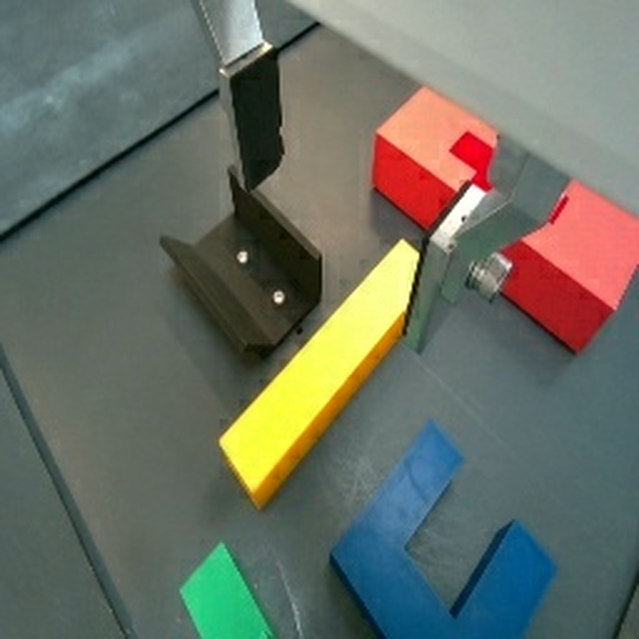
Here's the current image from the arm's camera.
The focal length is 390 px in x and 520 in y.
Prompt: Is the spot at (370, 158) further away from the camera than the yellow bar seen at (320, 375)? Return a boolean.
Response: True

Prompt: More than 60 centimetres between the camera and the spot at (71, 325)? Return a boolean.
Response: False

